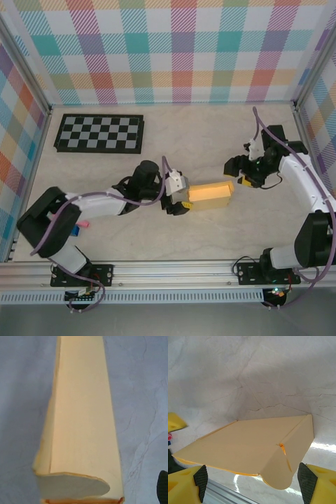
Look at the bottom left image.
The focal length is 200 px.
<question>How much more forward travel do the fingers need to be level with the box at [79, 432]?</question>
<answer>About 0.030 m, forward only.</answer>
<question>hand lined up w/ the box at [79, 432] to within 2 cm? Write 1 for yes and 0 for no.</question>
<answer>1</answer>
